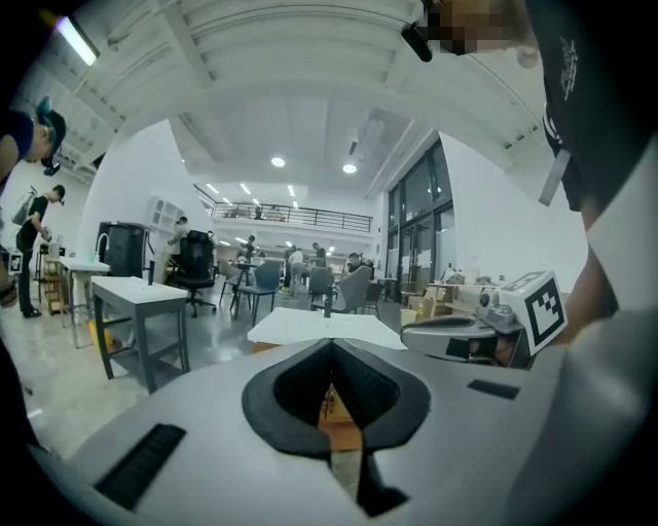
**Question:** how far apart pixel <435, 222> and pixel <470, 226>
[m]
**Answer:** 1.32 meters.

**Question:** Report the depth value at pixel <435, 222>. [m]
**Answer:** 3.37 meters.

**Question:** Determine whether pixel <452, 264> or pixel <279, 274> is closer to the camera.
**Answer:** Pixel <279, 274>.

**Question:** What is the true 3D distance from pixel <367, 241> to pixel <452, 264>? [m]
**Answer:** 3.97 meters.

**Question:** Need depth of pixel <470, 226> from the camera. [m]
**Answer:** 2.12 meters.

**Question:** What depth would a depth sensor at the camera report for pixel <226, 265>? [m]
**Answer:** 2.06 meters.

